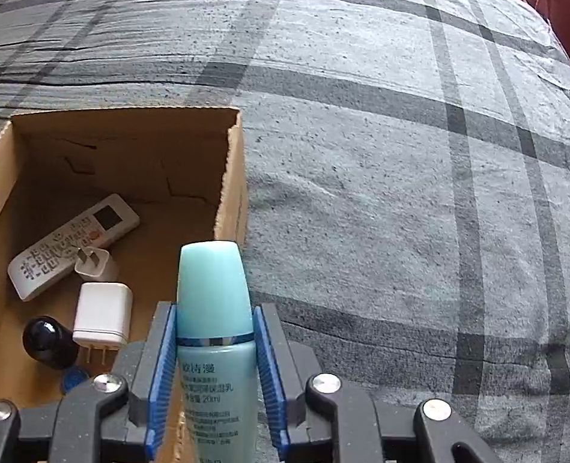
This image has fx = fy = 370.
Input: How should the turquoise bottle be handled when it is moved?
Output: It should be held upright by its sides with a firm but gentle grip, so that it neither slips nor is squeezed.
Input: What is the depth value of the small turquoise bottle at (214, 360)?
Output: 10.3 cm
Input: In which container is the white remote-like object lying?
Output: It is lying inside the open cardboard box.
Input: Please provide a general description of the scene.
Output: A gripper with blue-lined fingers is positioned around a turquoise bottle near the edge of an open cardboard box. The box holds several small items, including white plug-like objects and a round black object. The surface around it is covered with grey fabric bearing darker stripes.
